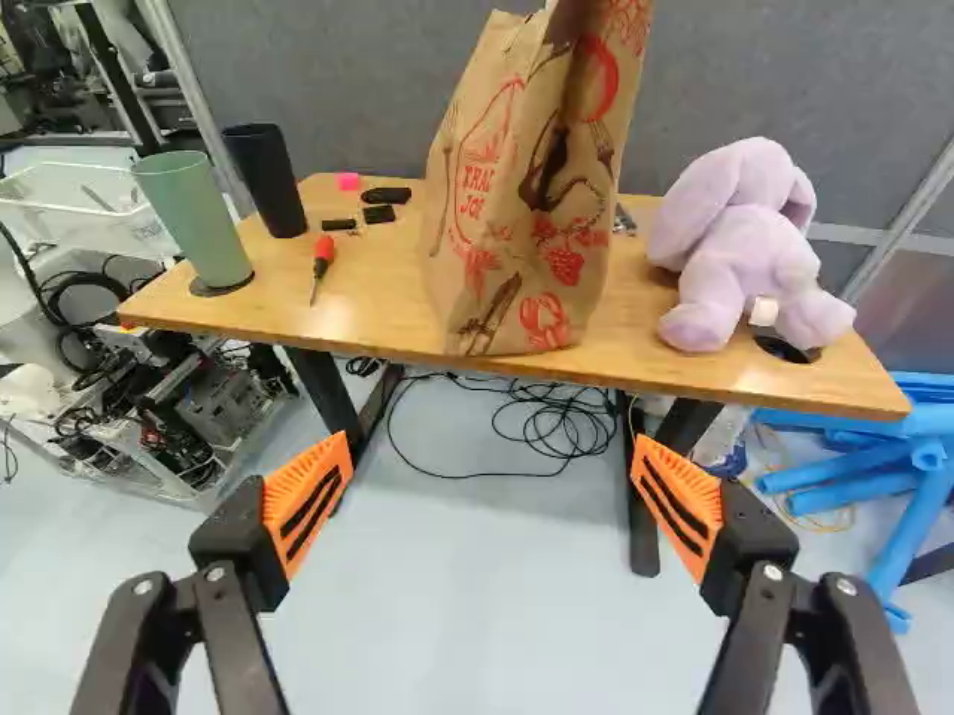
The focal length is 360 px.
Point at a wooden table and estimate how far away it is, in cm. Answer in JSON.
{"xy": [373, 332], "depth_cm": 48.0}
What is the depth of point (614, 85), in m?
0.257
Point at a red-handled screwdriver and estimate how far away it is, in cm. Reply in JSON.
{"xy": [324, 256], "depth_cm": 58.4}
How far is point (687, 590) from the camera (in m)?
0.895
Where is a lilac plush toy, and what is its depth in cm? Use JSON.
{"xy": [746, 245], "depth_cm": 42.7}
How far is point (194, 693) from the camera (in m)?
0.716
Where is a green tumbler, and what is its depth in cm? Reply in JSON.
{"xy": [196, 216], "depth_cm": 47.2}
